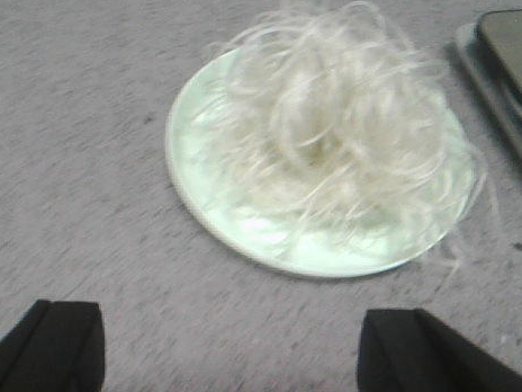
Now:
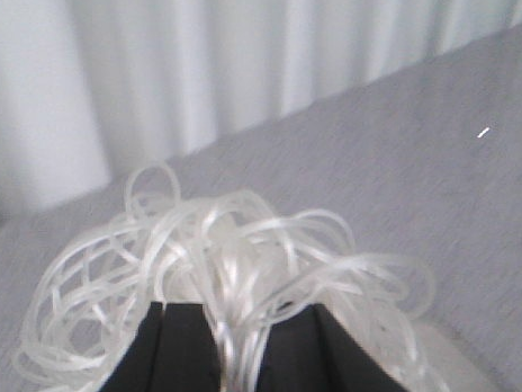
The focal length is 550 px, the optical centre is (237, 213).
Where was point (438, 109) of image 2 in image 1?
out of view
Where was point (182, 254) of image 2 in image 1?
moved
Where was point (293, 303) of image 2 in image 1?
moved
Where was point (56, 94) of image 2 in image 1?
out of view
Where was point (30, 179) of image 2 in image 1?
out of view
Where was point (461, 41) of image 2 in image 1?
out of view
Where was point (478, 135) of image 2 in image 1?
out of view
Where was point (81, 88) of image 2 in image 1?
out of view
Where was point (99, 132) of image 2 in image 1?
out of view
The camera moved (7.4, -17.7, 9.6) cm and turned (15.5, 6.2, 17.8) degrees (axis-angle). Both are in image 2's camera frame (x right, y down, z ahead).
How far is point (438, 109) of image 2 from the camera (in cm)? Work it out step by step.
In image 1: out of view, so can't triangulate
Depth by eye ≈ 66.5 cm
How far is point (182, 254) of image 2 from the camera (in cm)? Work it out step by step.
In image 1: it moved, so can't triangulate
Depth by eye ≈ 13.1 cm
